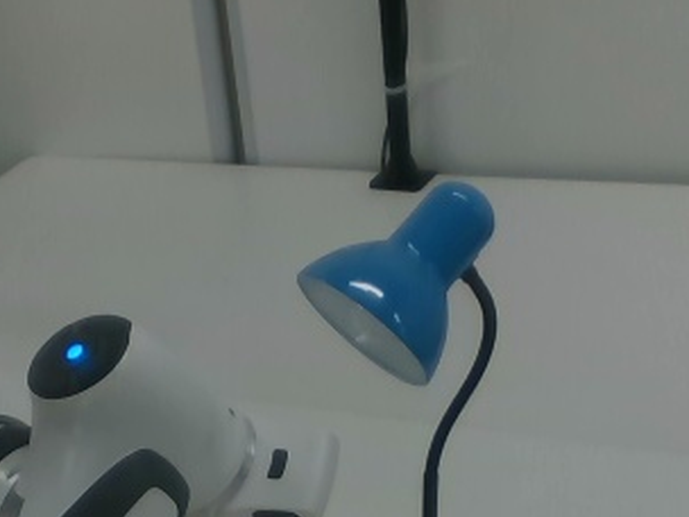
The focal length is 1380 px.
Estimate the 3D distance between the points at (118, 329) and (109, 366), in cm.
2.9
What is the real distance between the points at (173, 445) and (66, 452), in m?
0.068
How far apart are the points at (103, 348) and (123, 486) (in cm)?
8.2
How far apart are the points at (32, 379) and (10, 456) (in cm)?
6.1
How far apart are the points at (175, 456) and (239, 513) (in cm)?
6.8
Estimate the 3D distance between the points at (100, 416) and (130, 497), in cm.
5.1
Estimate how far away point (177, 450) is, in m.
0.838
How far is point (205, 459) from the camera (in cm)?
86.0
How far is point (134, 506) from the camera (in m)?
0.808
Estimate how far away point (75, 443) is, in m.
0.802
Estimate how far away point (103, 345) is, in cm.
80.5
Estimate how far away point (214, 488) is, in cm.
87.3
